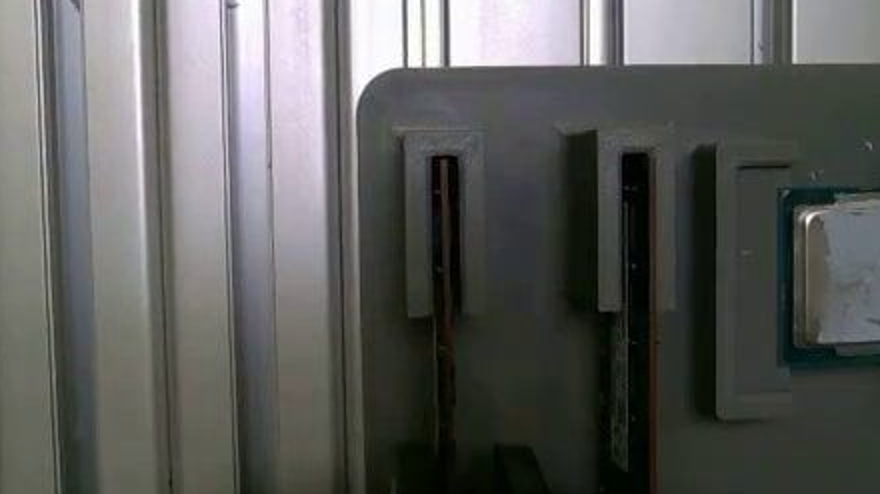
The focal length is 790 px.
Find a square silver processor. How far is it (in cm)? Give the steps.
Location: (869, 251)
Opposite edges: (867, 351), (869, 195)
Span in pixels = √((869 - 867)² + (351 - 195)²) = 156 px
Real span ≈ 3.3 cm
Distance from the camera = focal length · real span / span in pixels = 790 · 3.3 / 156 = 16.7 cm
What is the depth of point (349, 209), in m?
0.174
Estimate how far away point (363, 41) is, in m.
0.173
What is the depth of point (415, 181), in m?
0.152
